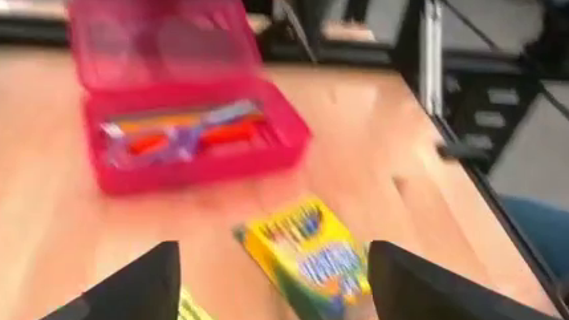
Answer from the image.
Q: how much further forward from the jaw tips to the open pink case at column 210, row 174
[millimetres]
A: 287 mm
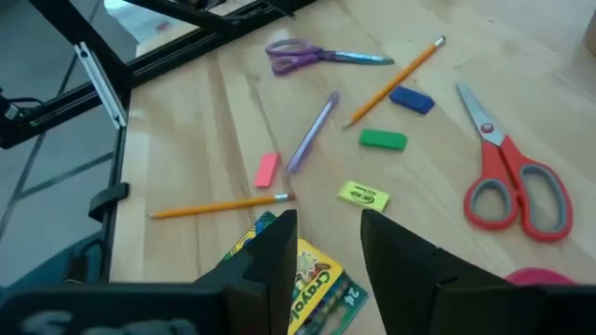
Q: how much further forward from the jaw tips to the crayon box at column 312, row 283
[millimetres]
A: 95 mm
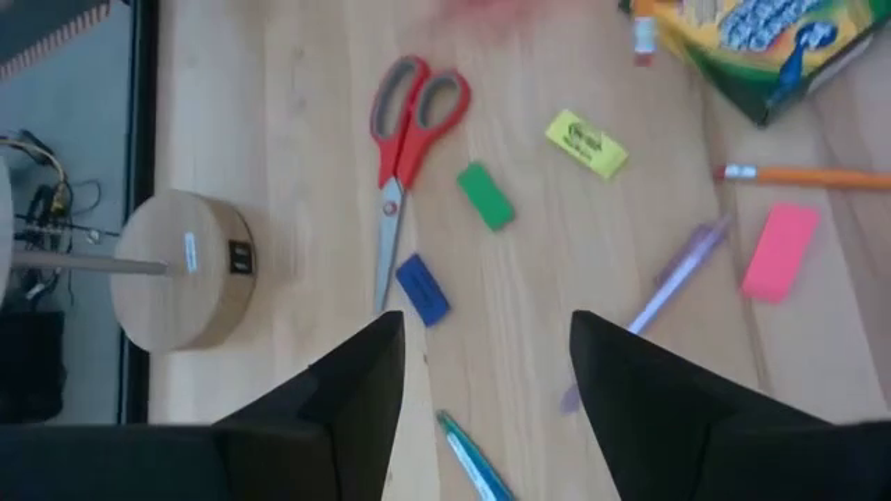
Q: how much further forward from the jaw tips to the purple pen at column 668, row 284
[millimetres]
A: 126 mm
